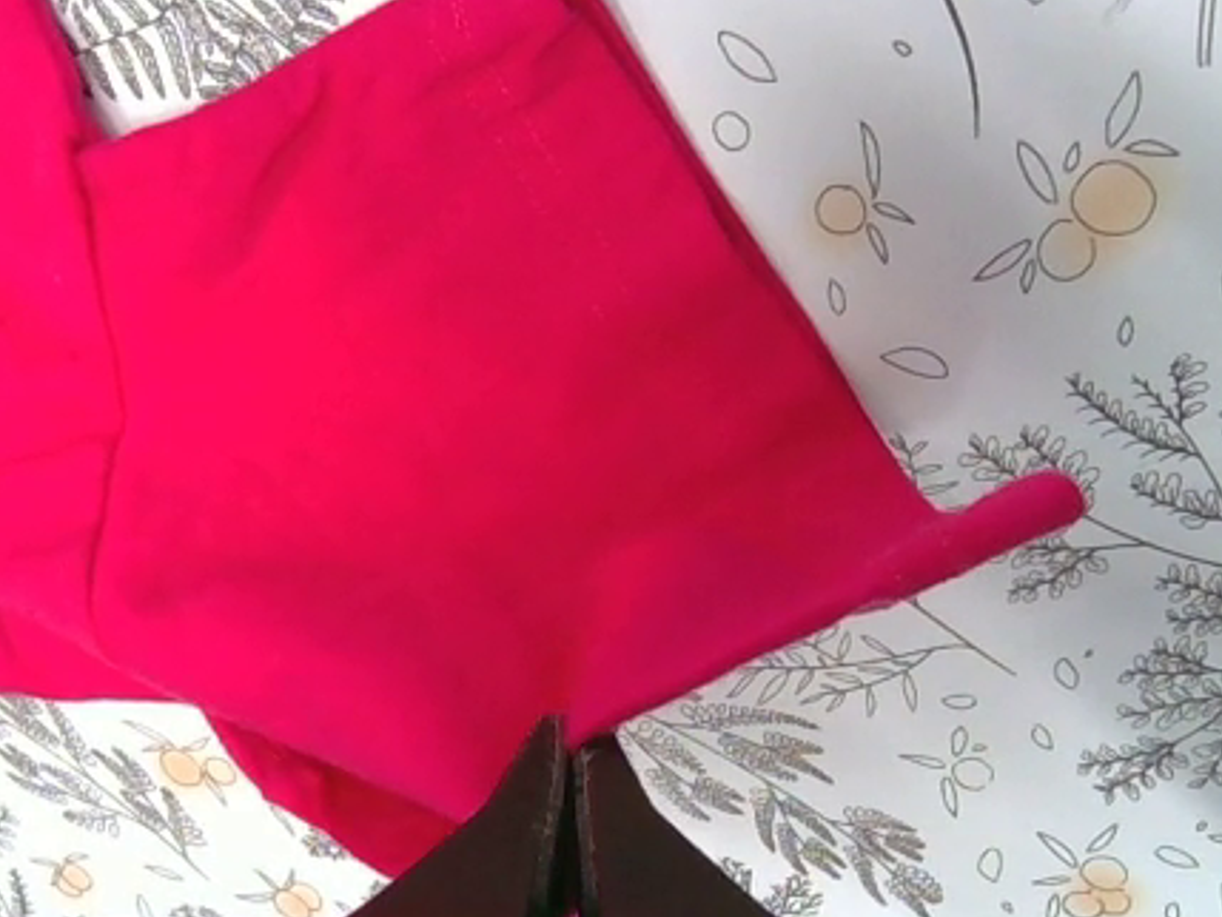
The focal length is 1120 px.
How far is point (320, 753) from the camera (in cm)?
24.7
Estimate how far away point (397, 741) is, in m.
0.238
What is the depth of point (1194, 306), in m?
0.182
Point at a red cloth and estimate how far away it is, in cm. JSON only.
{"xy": [374, 411], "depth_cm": 22.0}
